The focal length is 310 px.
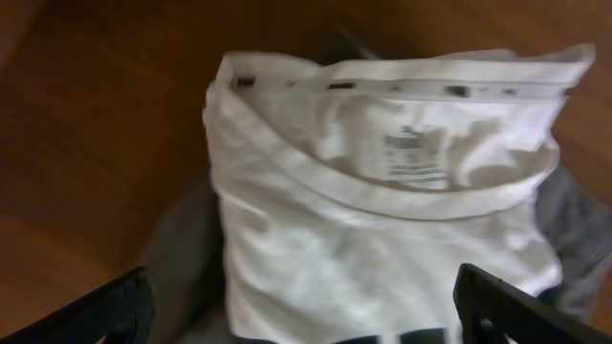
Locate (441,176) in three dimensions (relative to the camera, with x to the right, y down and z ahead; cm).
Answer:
(6.4, 0.2, 14.9)

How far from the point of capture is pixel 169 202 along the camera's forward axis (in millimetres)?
243

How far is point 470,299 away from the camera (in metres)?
0.087

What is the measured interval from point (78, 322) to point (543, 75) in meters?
0.193

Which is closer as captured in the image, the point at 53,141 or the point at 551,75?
the point at 551,75

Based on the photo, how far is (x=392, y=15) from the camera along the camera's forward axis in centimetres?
26.6

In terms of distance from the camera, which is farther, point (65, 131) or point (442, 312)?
point (65, 131)

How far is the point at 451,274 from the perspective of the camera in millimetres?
139

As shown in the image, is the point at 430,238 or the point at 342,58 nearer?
the point at 430,238

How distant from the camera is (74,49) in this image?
9.71 inches

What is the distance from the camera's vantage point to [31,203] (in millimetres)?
237

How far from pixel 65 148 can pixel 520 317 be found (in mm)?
298

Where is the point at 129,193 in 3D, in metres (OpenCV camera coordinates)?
(-0.139, 0.016, 0.242)

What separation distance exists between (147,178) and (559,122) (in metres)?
0.352

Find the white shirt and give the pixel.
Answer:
(383, 210)

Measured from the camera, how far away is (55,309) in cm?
23.3

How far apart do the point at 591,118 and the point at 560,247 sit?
0.139 meters

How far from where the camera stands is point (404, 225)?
0.143 m
